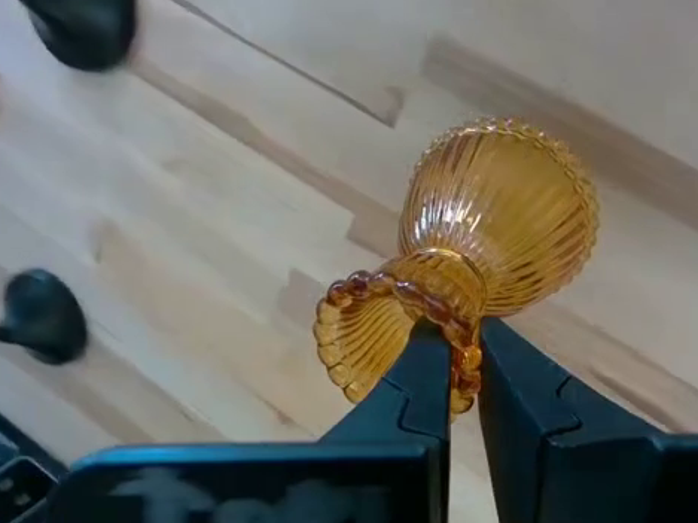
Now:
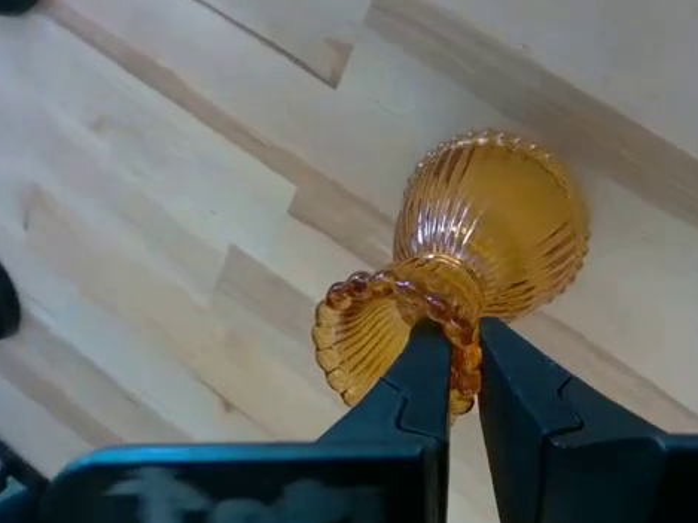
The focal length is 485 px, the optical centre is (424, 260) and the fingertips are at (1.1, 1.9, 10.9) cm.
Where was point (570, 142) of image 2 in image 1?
[592, 160]
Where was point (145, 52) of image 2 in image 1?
[221, 102]
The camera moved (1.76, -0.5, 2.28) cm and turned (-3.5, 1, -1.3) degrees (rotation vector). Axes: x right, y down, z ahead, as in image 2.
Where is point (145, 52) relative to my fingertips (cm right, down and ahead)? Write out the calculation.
Same point in image 1: (221, 102)
Lens distortion: small
Corrected for the turn = (221, 102) rotated by (3.5, -1, 1.3) degrees = (210, 62)
Parallax in x = 210 - 145 = 65 px
Pixels from centre = 210 - 424 = -214 px
Depth = (focal length · move right - pixels from centre · move ahead) / parallax = (485 · 1.76 - (-214) · 2.28) / 65 = (853.6 - (-487.92)) / 65 = 1341.52 / 65 = 20.6 cm
Right of the camera ≈ -12.0 cm
Down from the camera ≈ -8.9 cm
From the fingertips = (right, down, depth) - fingertips = (-12.0, -8.9, 20.6) - (1.1, 1.9, 10.9) = (-13.1, -10.8, 9.7) cm
Would the fingertips close on that exact spot? no
